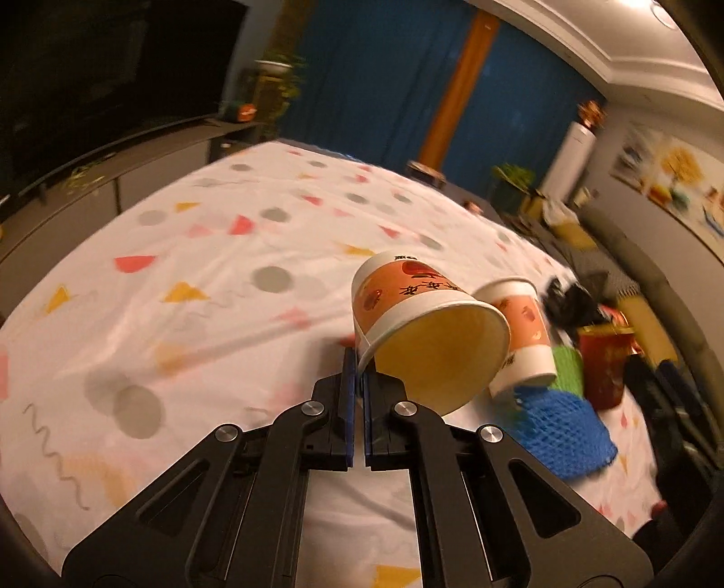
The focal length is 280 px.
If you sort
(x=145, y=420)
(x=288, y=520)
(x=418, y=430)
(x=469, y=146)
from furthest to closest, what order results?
(x=469, y=146), (x=145, y=420), (x=418, y=430), (x=288, y=520)

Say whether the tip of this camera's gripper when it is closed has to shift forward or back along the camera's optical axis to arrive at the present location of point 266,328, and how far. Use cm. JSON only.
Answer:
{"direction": "forward", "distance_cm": 4.2}

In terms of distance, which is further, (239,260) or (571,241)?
(571,241)

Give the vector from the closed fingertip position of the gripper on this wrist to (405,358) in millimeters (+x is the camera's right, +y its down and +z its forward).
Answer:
(25, 3, 12)

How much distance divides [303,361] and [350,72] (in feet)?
10.70

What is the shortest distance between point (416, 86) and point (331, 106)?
987 mm

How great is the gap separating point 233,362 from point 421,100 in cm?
320.8

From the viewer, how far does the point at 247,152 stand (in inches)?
16.30

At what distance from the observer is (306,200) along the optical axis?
32.8 centimetres

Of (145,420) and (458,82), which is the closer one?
(145,420)

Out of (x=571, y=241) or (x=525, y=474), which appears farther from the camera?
(x=571, y=241)

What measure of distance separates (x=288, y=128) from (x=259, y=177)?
3116 millimetres

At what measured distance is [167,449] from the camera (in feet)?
0.31

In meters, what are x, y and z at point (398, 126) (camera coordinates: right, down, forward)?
(0.442, -1.802, 2.682)

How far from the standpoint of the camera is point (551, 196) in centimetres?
250.9

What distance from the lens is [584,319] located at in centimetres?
25.6

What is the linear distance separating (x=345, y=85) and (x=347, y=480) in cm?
331.6

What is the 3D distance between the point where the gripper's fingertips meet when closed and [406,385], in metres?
0.03

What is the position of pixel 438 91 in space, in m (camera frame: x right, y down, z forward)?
(0.870, -2.144, 2.353)

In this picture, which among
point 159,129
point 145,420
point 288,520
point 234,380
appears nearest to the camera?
point 288,520

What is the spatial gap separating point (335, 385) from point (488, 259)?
1.176ft

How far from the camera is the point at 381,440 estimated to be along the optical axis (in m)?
0.07

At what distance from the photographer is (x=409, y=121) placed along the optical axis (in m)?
2.62

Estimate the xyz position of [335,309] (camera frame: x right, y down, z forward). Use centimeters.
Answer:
(-1.7, 1.6, 20.6)

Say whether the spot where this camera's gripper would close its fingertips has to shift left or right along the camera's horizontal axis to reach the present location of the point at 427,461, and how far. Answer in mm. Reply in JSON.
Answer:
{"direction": "right", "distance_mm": 17}

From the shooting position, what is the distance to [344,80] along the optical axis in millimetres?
2420

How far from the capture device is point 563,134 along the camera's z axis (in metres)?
2.27
